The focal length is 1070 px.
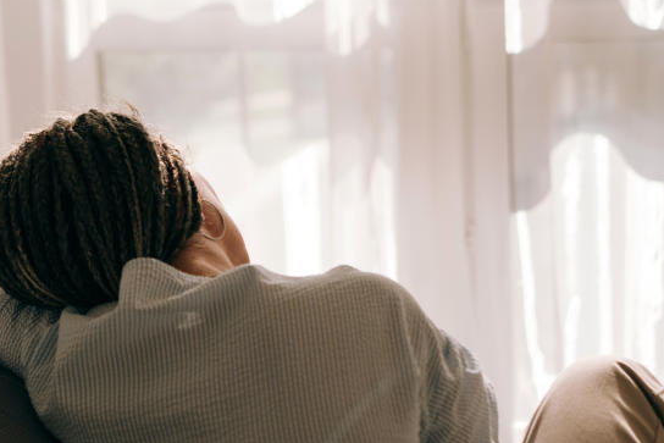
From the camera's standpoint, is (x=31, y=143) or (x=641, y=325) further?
(x=641, y=325)

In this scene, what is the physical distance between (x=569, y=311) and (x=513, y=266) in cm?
14

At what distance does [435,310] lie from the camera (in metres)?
2.16

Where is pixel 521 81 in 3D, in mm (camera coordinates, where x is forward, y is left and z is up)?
(2100, -362, 268)

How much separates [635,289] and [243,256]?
47.5 inches

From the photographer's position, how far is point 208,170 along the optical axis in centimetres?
223

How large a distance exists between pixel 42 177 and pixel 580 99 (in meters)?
1.39

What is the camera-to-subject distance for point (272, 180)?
221 centimetres

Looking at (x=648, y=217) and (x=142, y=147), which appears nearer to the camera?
(x=142, y=147)

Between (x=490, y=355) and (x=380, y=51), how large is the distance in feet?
2.10

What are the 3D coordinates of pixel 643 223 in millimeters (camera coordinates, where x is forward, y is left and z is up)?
(2130, -601, -6)

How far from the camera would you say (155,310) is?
91 cm

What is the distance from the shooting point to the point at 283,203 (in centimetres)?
221

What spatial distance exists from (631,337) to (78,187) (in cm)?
147

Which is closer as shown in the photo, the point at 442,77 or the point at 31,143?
the point at 31,143

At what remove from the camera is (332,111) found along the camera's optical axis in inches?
83.8

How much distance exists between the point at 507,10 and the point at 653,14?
10.4 inches

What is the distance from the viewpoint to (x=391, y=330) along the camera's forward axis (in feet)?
3.10

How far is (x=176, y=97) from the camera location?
2247 mm

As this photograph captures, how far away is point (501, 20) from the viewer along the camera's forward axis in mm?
2113

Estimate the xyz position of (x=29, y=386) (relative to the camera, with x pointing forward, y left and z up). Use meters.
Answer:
(1.00, 0.29, -0.16)
